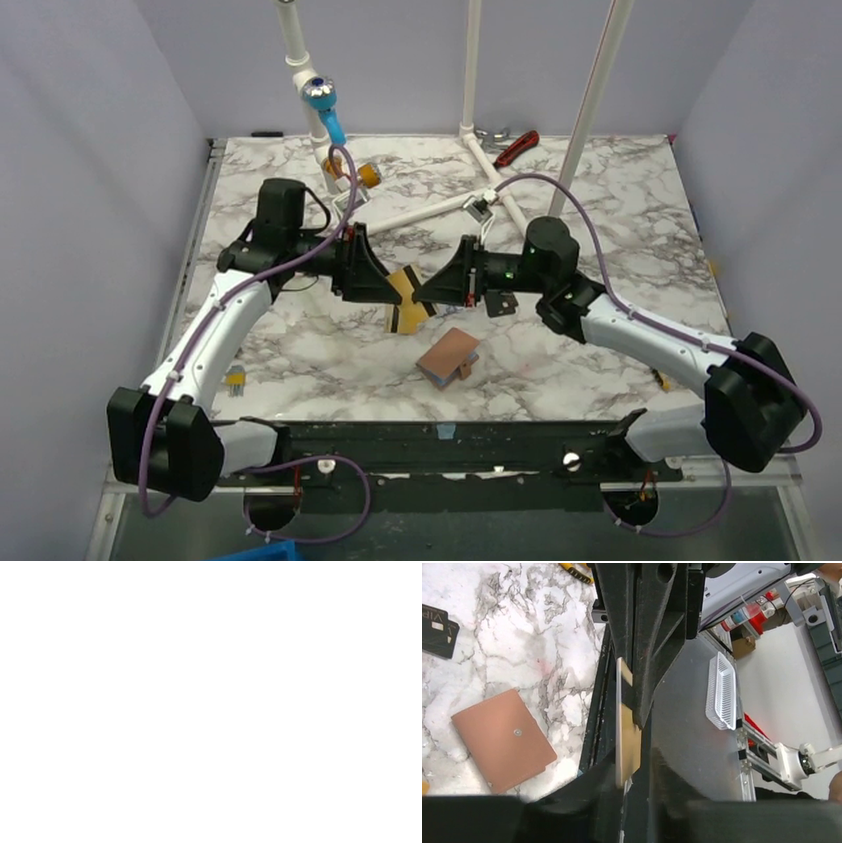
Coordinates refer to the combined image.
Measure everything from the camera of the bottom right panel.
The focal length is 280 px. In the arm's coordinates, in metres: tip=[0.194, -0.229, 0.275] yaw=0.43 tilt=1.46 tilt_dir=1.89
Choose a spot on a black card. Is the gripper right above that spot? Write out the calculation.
Black card: at (437, 631)
Spot straight below the gripper: (631, 755)
Gap right in the image: about -0.117 m
Gap up in the image: about 0.205 m
Image right, in the arm's axes = (cos(yaw), sin(yaw)) = (cos(0.43), sin(0.43)) = (0.909, 0.417)
Image up, in the arm's axes = (-sin(yaw), cos(yaw)) = (-0.417, 0.909)
Move = gap right * image right + gap up * image up = -0.117 * (0.909, 0.417) + 0.205 * (-0.417, 0.909) = (-0.192, 0.138) m
Target = tip + move = (0.194, -0.229) + (-0.192, 0.138) = (0.002, -0.091) m
Distance to move = sqrt((-0.192)^2 + 0.138^2) = 0.236 m
Lined up (within 0.02 m)? 0.236 >= 0.02, so no
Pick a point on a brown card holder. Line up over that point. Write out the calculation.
Brown card holder: at (503, 740)
Spot straight below the gripper: (631, 755)
Gap right in the image: about -0.014 m
Gap up in the image: about 0.082 m
Image right, in the arm's axes = (cos(yaw), sin(yaw)) = (cos(0.43), sin(0.43)) = (0.909, 0.417)
Image up, in the arm's axes = (-sin(yaw), cos(yaw)) = (-0.417, 0.909)
Move = gap right * image right + gap up * image up = -0.014 * (0.909, 0.417) + 0.082 * (-0.417, 0.909) = (-0.047, 0.069) m
Target = tip + move = (0.194, -0.229) + (-0.047, 0.069) = (0.147, -0.160) m
Distance to move = sqrt((-0.047)^2 + 0.069^2) = 0.083 m
Already lined up (within 0.02 m)? 0.083 >= 0.02, so no
